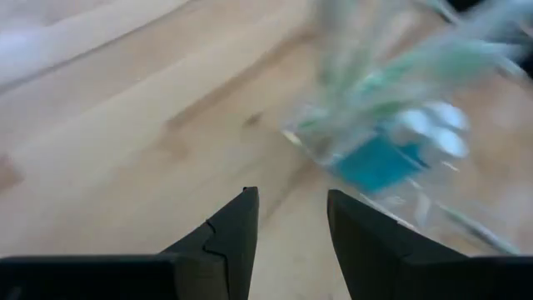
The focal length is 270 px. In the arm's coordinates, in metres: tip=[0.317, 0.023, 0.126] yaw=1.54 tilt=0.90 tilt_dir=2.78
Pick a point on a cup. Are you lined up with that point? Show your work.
Cup: pixel (391, 150)
Going straight down, the gripper lands at: (223, 244)
Error right in the picture ≈ 0.116 m
Error up in the picture ≈ 0.070 m
Picture right, in the arm's axes = (cos(yaw), sin(yaw)) = (cos(1.54), sin(1.54)) = (0.031, 1.000)
Picture up, in the arm's axes = (-sin(yaw), cos(yaw)) = (-1.000, 0.031)
Move = error right * picture right + error up * picture up = 0.116 * (0.031, 1.000) + 0.070 * (-1.000, 0.031) = (-0.066, 0.118) m
Goal = tip + move = (0.317, 0.023) + (-0.066, 0.118) = (0.251, 0.141) m
Length of the move = sqrt((-0.066)^2 + 0.118^2) = 0.135 m
Lined up (within 0.02 m)? 0.135 >= 0.02, so no
